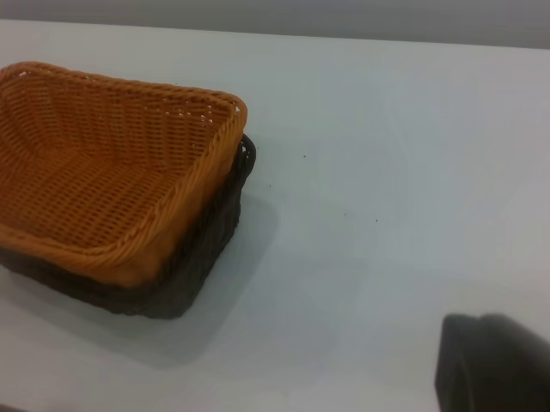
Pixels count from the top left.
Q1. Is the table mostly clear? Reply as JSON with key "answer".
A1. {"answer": "yes"}

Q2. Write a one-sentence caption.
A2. An orange-brown woven basket sits nested in a dark one on a white tabletop.

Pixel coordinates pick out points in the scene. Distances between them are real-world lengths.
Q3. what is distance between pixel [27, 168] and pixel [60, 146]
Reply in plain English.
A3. Close to 4.0 centimeters.

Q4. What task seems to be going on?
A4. Possibly stacking or unstacking baskets

